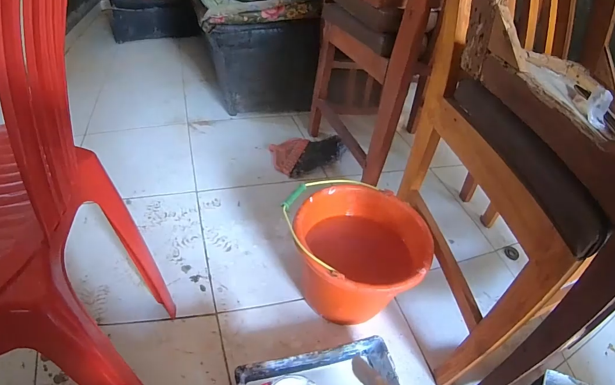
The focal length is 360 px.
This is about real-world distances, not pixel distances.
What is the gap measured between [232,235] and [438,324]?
538 millimetres

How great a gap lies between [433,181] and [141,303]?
0.947 m

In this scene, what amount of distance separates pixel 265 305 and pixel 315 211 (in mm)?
228

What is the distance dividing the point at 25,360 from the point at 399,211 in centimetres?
83.0

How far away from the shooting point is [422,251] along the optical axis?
67.1cm

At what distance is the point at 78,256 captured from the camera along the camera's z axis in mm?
725

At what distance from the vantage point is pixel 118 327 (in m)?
0.631

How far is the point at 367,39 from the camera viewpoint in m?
0.801

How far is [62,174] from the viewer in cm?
28.0

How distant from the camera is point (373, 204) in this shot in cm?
72.5

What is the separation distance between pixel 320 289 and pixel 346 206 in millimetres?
176

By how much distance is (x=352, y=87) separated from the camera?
4.406 feet

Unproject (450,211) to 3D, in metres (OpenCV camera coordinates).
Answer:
(0.452, 0.058, 1.068)

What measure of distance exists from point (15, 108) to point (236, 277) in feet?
2.103

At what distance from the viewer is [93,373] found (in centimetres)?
29.9

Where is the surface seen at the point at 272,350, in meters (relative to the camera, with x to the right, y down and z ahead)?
(-0.062, 0.304, 0.643)

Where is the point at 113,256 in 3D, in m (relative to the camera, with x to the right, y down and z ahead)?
(-0.457, 0.153, 0.755)

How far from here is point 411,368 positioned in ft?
2.146
